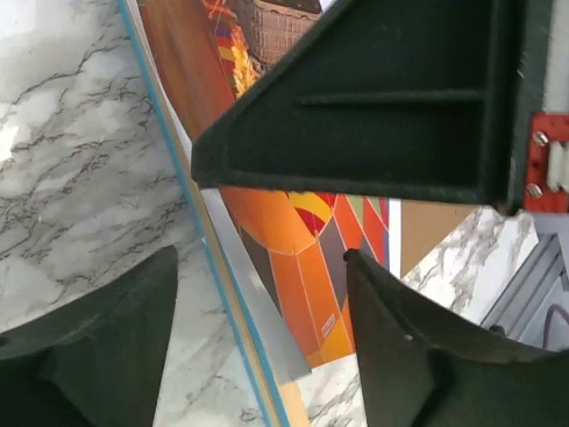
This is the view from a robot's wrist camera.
Depth to the point at <254, 141>, please. Answer: Approximately 12.7 cm
What's the z-distance of the point at <541, 162> from the camera? Answer: Approximately 8.8 cm
Please estimate how far the point at <111, 147> lies from the point at <116, 354>. Answer: Approximately 16.6 cm
